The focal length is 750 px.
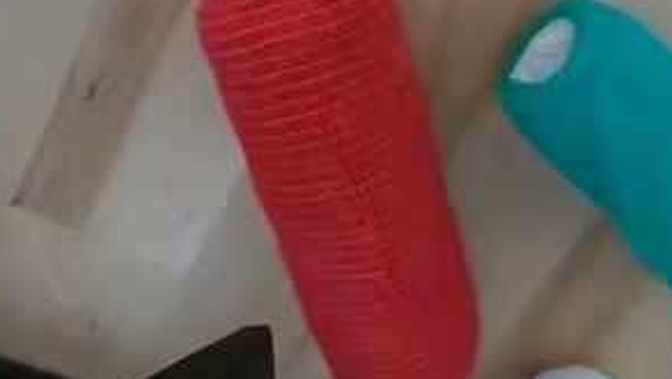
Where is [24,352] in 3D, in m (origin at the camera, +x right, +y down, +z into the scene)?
(-0.082, 0.043, 0.204)

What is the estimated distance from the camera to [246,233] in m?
0.191

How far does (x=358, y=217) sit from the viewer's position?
14.4cm

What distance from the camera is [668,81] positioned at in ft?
0.480

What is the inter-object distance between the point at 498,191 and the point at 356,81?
0.225 ft

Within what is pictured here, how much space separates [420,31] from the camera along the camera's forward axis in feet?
0.553

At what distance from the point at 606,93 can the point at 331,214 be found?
59 millimetres

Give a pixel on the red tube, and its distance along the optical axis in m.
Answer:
[342, 168], 0.140 m

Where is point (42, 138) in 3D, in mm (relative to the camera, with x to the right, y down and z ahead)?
(-66, -11, 177)

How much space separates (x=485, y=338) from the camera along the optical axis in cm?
21.1

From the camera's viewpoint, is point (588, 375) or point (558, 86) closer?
point (558, 86)

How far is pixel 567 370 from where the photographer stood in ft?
0.677

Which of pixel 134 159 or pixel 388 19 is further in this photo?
pixel 134 159

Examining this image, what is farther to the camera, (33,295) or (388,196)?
(33,295)

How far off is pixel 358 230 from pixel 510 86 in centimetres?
4.7

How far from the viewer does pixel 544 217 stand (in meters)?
0.193

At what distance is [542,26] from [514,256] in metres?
0.066

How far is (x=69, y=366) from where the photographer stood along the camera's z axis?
8.15 inches
